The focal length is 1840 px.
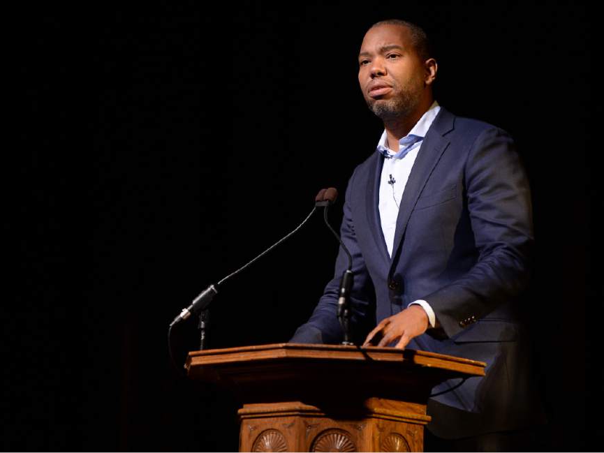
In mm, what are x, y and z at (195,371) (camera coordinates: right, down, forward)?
(-242, 329, 4171)

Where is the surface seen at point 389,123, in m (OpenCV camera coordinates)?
(0.27, -0.31, 5.55)

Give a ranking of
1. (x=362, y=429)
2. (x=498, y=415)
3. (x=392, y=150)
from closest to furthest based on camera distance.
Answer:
1. (x=362, y=429)
2. (x=498, y=415)
3. (x=392, y=150)

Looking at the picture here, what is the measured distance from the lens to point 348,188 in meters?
5.81

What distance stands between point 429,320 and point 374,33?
1.45 metres

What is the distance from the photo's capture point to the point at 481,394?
15.4 ft

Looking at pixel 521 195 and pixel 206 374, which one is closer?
pixel 206 374

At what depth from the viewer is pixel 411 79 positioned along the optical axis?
18.0 ft

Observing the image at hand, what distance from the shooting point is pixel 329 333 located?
5110 millimetres

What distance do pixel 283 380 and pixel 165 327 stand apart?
4.63 meters

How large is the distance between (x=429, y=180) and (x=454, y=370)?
3.93ft

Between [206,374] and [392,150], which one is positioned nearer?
[206,374]

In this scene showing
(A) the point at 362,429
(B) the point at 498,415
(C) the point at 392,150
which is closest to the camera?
(A) the point at 362,429

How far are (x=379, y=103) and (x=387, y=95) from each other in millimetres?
44

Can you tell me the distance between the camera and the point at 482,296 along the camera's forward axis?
4.54 m

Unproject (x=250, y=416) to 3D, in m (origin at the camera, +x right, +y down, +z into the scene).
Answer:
(-0.11, 0.42, 4.05)

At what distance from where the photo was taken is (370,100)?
18.1ft

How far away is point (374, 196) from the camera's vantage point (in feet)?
17.8

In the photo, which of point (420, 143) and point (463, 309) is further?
point (420, 143)

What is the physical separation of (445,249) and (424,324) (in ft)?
2.26

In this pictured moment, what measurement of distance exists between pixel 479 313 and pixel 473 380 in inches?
10.6

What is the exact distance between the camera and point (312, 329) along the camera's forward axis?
16.7 feet

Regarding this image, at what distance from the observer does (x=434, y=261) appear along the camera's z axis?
4.96 meters
